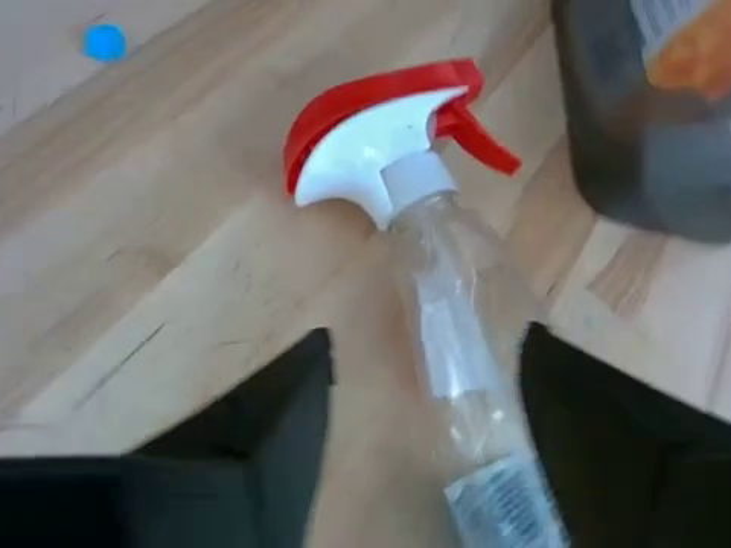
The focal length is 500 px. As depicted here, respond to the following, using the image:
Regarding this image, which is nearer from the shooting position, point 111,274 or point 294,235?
point 111,274

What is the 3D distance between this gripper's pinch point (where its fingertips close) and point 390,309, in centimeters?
9.5

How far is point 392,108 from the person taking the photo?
18.1 cm

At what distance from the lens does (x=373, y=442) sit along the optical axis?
18.3 centimetres

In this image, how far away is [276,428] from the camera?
2.64 inches

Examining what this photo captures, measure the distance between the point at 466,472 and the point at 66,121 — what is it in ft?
0.634

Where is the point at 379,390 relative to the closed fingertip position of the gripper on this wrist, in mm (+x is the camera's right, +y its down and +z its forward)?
(-9, 27, 82)

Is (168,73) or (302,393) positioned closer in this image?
(302,393)

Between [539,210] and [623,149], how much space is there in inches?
1.87

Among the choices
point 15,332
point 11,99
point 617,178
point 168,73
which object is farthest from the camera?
point 617,178

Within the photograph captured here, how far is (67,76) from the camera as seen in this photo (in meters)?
0.192

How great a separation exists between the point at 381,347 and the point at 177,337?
7.5 centimetres

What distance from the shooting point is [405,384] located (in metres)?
0.195

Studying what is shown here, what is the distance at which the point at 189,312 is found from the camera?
0.178 m

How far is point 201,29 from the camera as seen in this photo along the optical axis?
21.9cm

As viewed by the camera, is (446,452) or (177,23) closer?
(446,452)

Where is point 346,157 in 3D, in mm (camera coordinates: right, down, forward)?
(-7, -43, 183)

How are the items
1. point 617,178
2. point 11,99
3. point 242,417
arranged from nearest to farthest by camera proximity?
point 242,417 < point 11,99 < point 617,178

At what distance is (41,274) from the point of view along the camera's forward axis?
16.7 cm

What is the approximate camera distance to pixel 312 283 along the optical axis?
0.196 metres

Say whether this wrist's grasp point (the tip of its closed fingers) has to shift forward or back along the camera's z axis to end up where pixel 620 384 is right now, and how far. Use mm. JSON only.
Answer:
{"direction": "back", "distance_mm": 34}

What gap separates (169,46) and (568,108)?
21.2cm

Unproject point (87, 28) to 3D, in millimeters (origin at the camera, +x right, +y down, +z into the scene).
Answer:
(-111, -99, 201)

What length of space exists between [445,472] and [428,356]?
0.043 meters

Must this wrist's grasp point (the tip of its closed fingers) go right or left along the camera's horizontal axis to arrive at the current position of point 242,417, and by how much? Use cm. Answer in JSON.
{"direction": "left", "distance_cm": 3.1}

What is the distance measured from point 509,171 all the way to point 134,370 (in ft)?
0.536

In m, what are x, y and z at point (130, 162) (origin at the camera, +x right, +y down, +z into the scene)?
(-0.088, -0.042, 0.189)
